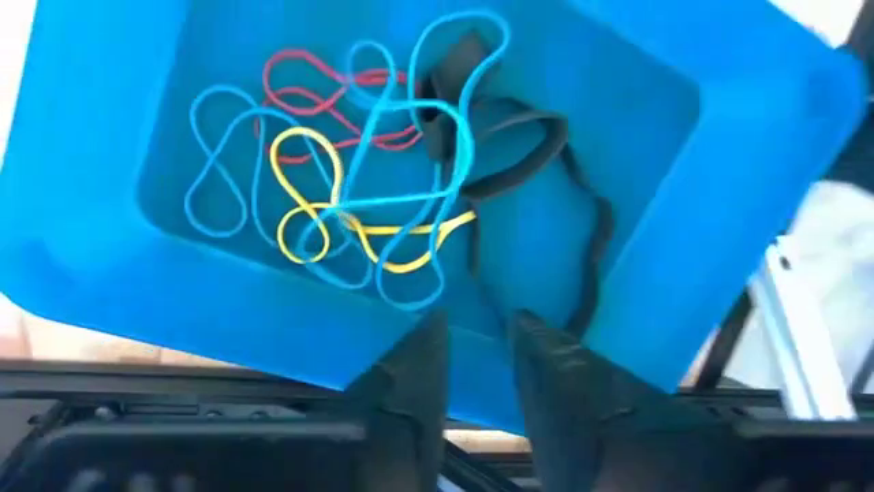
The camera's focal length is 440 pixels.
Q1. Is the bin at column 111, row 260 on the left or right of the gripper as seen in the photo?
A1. Left.

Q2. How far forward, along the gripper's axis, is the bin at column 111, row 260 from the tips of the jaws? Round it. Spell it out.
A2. Six centimetres.

